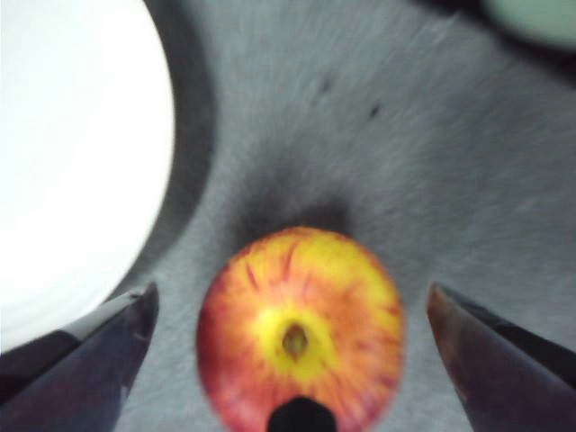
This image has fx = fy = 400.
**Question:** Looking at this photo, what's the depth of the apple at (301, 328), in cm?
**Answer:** I'd say 11.7 cm.

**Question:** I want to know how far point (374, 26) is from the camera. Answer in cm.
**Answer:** Point (374, 26) sits about 18.5 cm away.

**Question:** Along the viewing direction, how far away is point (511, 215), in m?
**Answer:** That's 0.186 m.

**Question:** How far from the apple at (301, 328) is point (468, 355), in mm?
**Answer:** The distance is about 45 mm.

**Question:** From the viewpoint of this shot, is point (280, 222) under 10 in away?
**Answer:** yes

